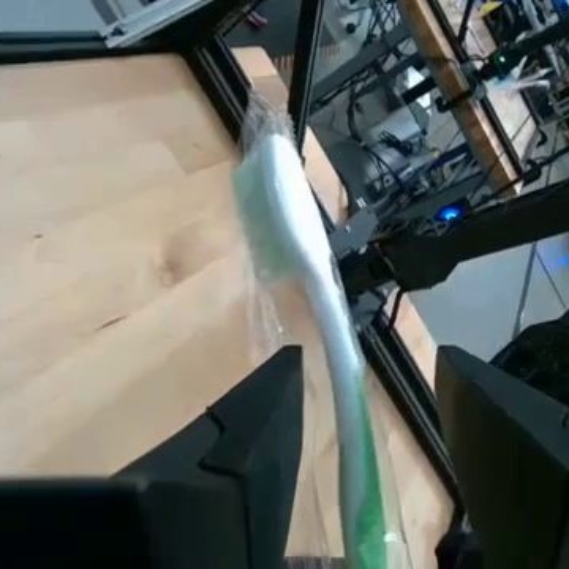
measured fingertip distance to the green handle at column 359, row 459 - 0.02 m
